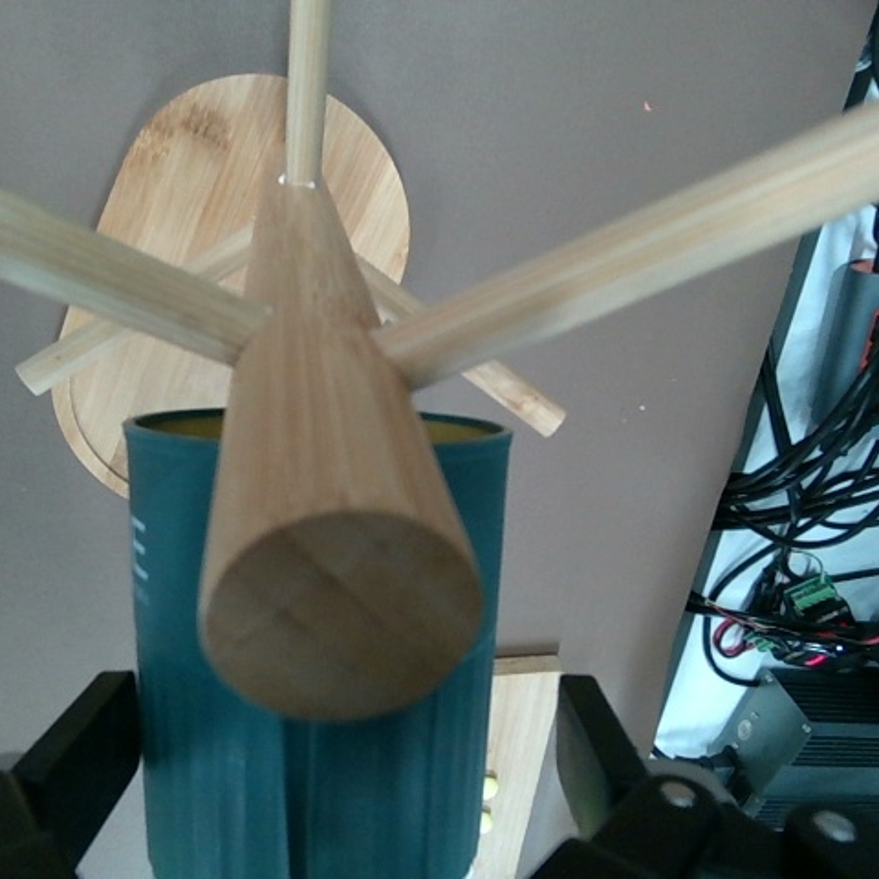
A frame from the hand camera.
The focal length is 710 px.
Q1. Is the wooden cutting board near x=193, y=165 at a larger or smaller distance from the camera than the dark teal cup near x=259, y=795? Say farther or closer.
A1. farther

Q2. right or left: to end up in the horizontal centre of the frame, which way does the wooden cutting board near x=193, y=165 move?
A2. right

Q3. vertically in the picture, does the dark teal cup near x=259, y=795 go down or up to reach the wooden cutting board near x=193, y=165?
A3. up

